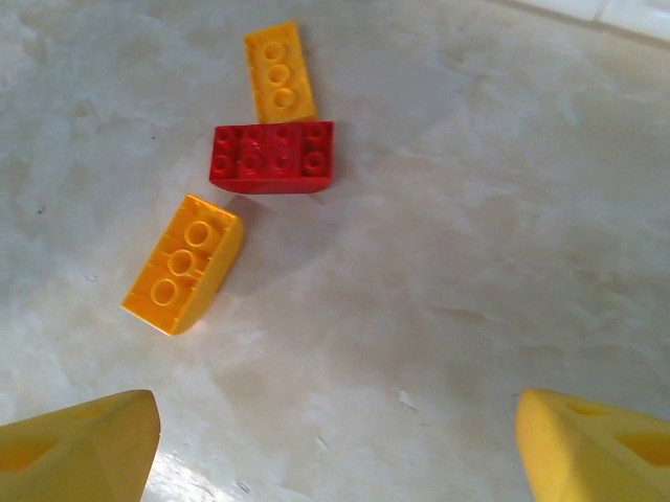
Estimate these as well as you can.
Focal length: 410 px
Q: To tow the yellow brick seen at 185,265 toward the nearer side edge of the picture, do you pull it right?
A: no
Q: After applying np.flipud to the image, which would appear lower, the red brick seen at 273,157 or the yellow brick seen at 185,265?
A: the red brick
